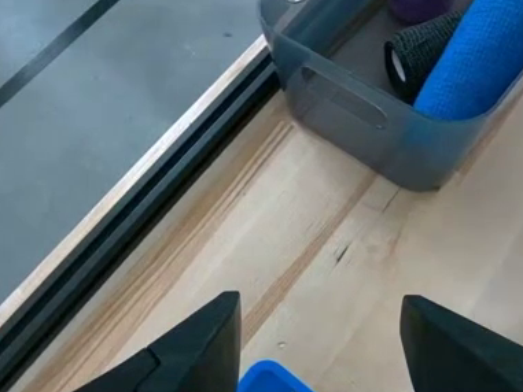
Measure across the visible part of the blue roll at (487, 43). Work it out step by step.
Actual span ≈ 4.3 cm
Opposite edges: (460, 21), (521, 71)
Span in the image = sqrt((521 - 460)^2 + (71 - 21)^2) = 79 px
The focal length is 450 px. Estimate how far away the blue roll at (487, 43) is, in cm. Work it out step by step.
Distance from the camera = focal length * actual span / span in the image = 450 * 4.3 / 79 = 24.5 cm
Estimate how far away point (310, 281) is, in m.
0.262
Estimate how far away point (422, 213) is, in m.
0.270
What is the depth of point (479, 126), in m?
0.205
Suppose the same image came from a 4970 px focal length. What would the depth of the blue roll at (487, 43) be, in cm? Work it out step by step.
Distance from the camera = focal length * actual span / span in the image = 4970 * 4.3 / 79 = 270.5 cm
